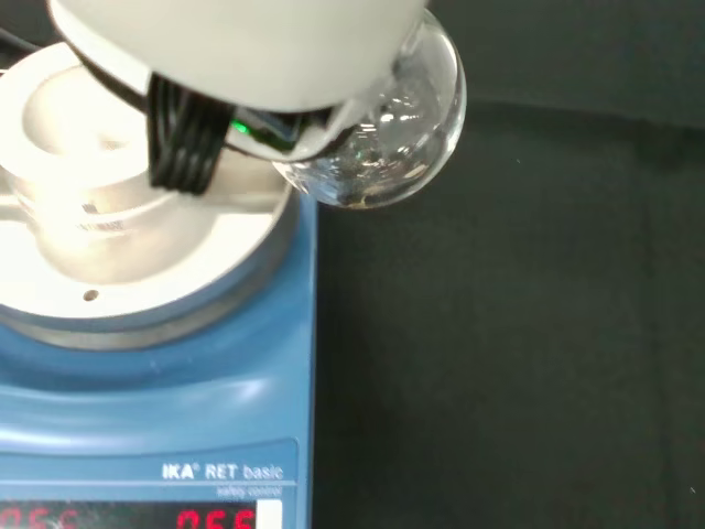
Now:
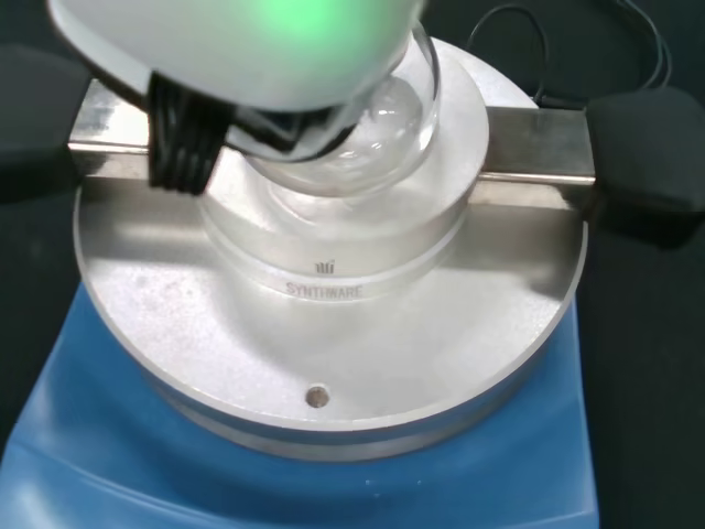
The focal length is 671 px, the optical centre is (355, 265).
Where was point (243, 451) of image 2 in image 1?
[57, 351]
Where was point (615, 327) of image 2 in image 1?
[383, 258]
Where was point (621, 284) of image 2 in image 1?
[390, 226]
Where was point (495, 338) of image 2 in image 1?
[223, 248]
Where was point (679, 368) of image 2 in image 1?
[429, 282]
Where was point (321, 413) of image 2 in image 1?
[93, 306]
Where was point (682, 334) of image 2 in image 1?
[434, 258]
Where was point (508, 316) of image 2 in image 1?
[234, 234]
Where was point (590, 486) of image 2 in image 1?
[310, 348]
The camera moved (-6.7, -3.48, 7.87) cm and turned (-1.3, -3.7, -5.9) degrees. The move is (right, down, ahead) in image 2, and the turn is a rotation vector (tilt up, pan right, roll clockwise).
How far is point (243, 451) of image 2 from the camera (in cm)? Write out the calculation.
Match in image 1: (57, 351)
Lens distortion: small
Corrected for the turn = (57, 351) rotated by (1.3, 3.7, 5.9) degrees = (102, 306)
Shift in y = 306 - 451 = -145 px
Pixels from centre = 306 - 265 = 41 px
Depth = (focal length · move down - pixels from centre · move ahead) / shift = (671 · (-3.48) - 41 · 7.87) / (-145) = (-2335.08 - 322.67) / (-145) = -2657.75 / (-145) = 18.3 cm
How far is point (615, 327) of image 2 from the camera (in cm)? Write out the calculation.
Match in image 1: (383, 258)
Lens distortion: small
Corrected for the turn = (383, 258) rotated by (1.3, 3.7, 5.9) degrees = (428, 248)
Shift in x = 428 - 615 = -187 px
Pixels from centre = 428 - 355 = 73 px
Depth = (focal length · move right - pixels from centre · move ahead) / shift = (671 · (-6.7) - 73 · 7.87) / (-187) = (-4495.7 - 574.51) / (-187) = -5070.21 / (-187) = 27.1 cm
